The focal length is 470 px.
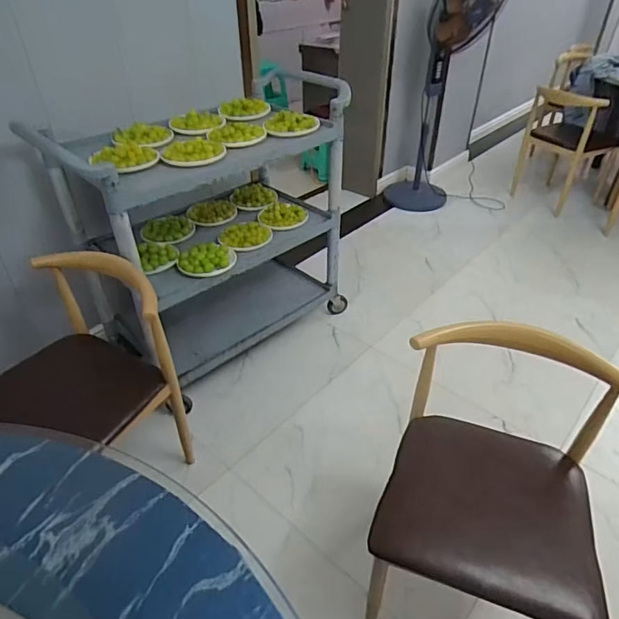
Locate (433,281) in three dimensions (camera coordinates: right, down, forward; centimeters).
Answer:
(63.8, -14.5, 241.7)

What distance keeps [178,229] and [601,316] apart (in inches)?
75.79

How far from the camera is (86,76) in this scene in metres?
1.709

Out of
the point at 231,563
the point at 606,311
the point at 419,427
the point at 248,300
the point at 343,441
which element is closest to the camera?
the point at 231,563

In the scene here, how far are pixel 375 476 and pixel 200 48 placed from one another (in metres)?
1.784

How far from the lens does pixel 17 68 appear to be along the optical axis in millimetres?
1526

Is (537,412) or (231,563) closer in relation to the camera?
(231,563)

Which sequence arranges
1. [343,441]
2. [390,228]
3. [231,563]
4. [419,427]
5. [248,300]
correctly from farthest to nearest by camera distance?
[390,228], [248,300], [343,441], [419,427], [231,563]

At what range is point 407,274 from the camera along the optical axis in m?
2.499

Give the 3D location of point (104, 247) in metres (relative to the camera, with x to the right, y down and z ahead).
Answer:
(-0.819, -0.249, 1.881)

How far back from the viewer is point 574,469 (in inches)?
43.30

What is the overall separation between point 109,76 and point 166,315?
92.0 centimetres

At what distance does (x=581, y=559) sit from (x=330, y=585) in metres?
0.635

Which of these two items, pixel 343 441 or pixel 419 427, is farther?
pixel 343 441

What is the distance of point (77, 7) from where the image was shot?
1636 millimetres

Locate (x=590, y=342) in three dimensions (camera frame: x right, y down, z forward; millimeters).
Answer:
(1212, 142, 2026)

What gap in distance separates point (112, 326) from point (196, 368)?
0.466 m

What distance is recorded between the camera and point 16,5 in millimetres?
1494

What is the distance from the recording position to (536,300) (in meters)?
2.234

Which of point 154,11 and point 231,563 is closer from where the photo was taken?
point 231,563

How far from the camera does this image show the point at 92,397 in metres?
1.476

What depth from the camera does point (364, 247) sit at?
267.8cm

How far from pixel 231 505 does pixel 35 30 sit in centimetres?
165.7
